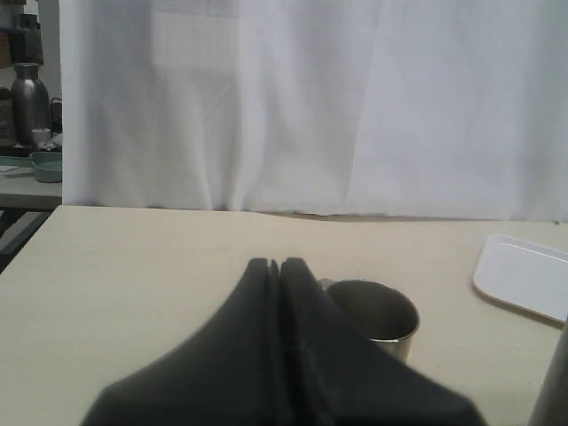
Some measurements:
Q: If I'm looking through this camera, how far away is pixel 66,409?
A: about 35.2 centimetres
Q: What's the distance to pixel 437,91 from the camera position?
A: about 67.2 centimetres
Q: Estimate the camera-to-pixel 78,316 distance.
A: about 45.6 centimetres
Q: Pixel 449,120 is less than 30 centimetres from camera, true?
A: no
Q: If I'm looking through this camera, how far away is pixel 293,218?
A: about 71.7 centimetres
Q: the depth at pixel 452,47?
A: about 65.1 centimetres
